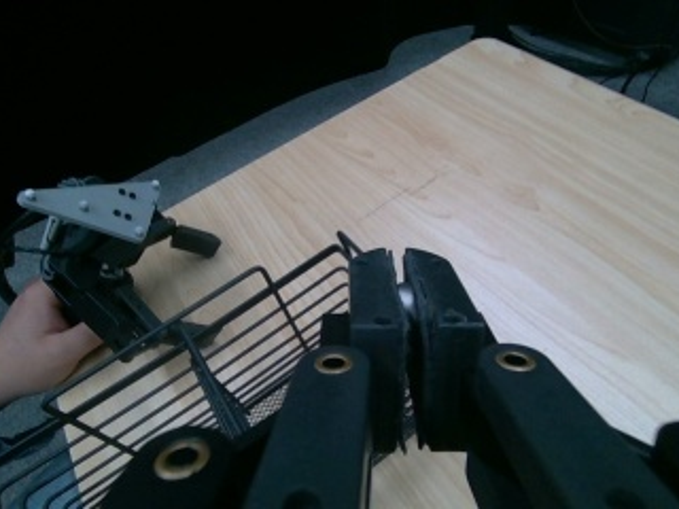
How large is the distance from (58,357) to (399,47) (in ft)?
5.258

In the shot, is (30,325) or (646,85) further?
(646,85)

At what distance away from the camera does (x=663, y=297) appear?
12.84 inches

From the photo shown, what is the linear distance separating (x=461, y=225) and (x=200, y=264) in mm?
239

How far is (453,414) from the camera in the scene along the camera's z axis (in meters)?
0.080

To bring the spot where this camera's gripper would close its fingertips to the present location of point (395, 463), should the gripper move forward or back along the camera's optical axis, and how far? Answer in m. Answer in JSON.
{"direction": "forward", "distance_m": 0.181}

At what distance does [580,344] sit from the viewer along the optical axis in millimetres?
317

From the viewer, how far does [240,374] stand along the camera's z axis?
13.58 inches

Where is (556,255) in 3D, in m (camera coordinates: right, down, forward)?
(0.176, 0.001, 0.365)

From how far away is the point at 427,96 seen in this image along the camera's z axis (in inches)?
20.54

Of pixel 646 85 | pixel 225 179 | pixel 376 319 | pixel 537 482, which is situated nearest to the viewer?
pixel 537 482

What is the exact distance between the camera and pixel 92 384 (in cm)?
36.8

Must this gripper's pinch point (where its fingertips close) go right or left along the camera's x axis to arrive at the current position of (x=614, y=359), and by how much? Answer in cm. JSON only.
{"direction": "right", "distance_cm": 17.5}

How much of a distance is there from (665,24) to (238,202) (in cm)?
153.4

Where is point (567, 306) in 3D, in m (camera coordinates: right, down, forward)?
(0.171, 0.039, 0.336)

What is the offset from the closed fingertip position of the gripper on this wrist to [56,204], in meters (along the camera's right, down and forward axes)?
(-0.182, -0.038, 0.168)

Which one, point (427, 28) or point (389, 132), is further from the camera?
point (427, 28)

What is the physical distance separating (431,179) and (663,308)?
0.717 ft

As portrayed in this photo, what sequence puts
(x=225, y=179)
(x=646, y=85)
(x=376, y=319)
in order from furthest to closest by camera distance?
(x=646, y=85), (x=225, y=179), (x=376, y=319)

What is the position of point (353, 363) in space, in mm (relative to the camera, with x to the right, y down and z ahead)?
(2, 17, 71)

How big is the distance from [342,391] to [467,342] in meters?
0.025

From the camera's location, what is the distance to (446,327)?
7.7 centimetres

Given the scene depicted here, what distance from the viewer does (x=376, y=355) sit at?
0.078m

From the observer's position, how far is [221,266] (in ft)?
1.385

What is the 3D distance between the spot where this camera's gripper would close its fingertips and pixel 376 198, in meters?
0.334

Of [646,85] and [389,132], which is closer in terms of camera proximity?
[389,132]

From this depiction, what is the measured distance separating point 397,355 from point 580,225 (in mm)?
359
